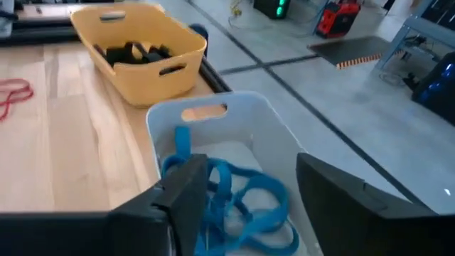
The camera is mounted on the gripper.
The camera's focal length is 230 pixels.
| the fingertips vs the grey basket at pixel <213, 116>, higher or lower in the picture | lower |
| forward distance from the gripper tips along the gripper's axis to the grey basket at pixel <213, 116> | 177mm |
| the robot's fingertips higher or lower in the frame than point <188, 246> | higher |
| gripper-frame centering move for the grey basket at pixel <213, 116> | 28mm left, 33mm down |
